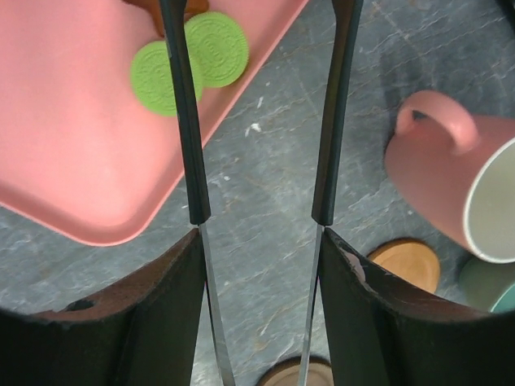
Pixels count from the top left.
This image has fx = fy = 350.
Q: After a vertical flip of this frame, where would the pink cup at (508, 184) appear: right or left?
A) left
B) right
A: B
Q: To place a caption next to the pink cup outside the gap between the pink cup and the gripper, should it sit to the right or left of the pink cup?
A) left
B) right
A: B
